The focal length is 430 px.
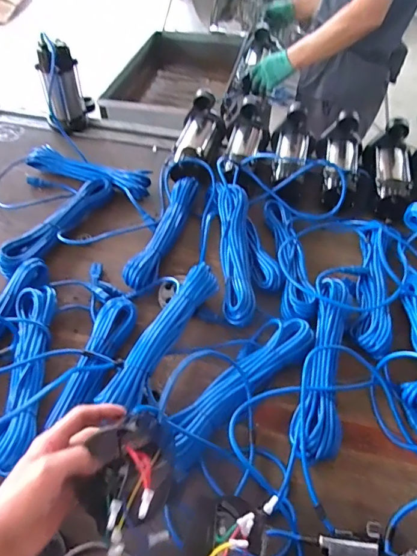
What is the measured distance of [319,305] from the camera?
0.830m

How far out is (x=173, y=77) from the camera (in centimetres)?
206.2

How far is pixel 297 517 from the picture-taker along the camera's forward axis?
0.623 metres

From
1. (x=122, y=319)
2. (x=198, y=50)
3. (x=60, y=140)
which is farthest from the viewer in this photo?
(x=198, y=50)

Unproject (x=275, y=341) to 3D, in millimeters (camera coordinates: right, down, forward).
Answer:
(121, 116, 770)

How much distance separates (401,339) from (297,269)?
24.6 centimetres

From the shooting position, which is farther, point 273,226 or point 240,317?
point 273,226

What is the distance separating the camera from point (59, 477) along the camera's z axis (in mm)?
368

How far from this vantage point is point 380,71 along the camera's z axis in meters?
1.387

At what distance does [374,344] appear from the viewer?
2.580 ft

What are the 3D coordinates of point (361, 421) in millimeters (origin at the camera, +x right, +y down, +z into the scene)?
(269, 254, 751)

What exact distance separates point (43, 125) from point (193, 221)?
25.81 inches

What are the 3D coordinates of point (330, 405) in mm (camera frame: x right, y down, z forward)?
(199, 208, 695)

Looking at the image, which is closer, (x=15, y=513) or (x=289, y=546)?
(x=15, y=513)

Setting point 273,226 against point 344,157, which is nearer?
point 273,226

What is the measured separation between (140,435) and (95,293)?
0.458 m

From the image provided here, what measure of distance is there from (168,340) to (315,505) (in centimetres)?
34.4

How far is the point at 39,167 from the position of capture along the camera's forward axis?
115.5 centimetres

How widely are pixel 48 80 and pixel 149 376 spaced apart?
34.91 inches

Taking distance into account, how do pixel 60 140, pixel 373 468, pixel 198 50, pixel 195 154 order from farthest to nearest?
pixel 198 50, pixel 60 140, pixel 195 154, pixel 373 468

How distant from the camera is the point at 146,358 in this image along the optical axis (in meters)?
0.722

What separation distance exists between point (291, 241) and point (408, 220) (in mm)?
286

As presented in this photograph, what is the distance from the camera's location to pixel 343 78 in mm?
1358
